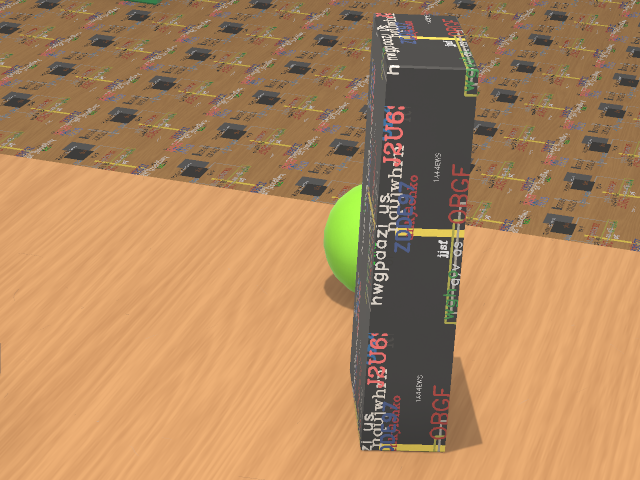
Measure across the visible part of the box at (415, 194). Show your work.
True span: about 19.3 cm
Endpoints: (398, 450), (427, 15)
Span in the image = sqrt((427 - 398)^2 + (450 - 15)^2) = 436 px
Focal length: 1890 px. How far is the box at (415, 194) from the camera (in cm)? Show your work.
Depth = focal length * true span / span in the image = 1890 * 19.3 / 436 = 83.7 cm
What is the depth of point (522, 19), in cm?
383.8
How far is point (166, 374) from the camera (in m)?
0.899
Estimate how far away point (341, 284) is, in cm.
100.9
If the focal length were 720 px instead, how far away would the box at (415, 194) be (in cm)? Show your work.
Depth = focal length * true span / span in the image = 720 * 19.3 / 436 = 31.9 cm
